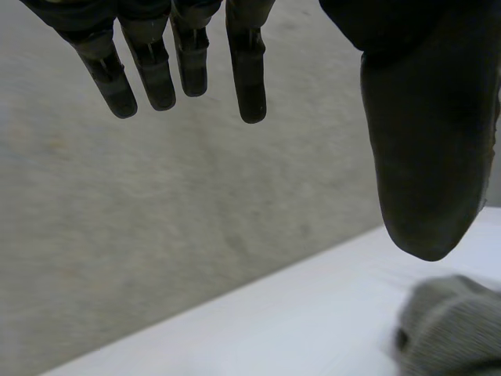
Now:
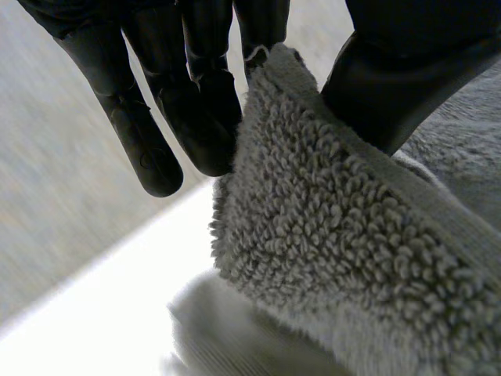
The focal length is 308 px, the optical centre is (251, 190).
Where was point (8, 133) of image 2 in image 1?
[87, 212]
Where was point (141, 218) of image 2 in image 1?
[165, 309]
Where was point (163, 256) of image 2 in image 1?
[176, 359]
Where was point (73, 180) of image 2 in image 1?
[121, 261]
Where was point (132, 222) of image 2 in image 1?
[157, 311]
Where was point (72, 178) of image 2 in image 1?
[121, 259]
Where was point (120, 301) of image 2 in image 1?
out of view
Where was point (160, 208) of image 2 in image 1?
[185, 304]
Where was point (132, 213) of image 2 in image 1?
[160, 302]
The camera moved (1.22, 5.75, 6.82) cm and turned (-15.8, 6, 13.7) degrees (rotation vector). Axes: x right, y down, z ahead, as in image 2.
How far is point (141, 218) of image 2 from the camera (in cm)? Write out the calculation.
In image 1: (165, 309)
Lens distortion: small
With the camera's turn undone = (165, 309) rotated by (15.8, -6, -13.7) degrees = (157, 241)
Parallax in y = 241 − 218 = 23 px
Pixels from centre = 241 − 190 = 51 px
Depth = (focal length × move down − pixels from centre × move ahead) ÷ parallax = (308 × 5.75 − 51 × 6.82) ÷ 23 = (1771 − 347.82) ÷ 23 = 1423.18 ÷ 23 = 61.9 cm
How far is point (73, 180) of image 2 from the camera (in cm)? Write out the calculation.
In image 1: (121, 261)
Lens distortion: small
With the camera's turn undone = (121, 261) rotated by (15.8, -6, -13.7) degrees = (98, 210)
Parallax in y = 210 − 180 = 30 px
Pixels from centre = 210 − 190 = 20 px
Depth = (focal length × move down − pixels from centre × move ahead) ÷ parallax = (308 × 5.75 − 20 × 6.82) ÷ 30 = (1771 − 136.4) ÷ 30 = 1634.6 ÷ 30 = 54.5 cm
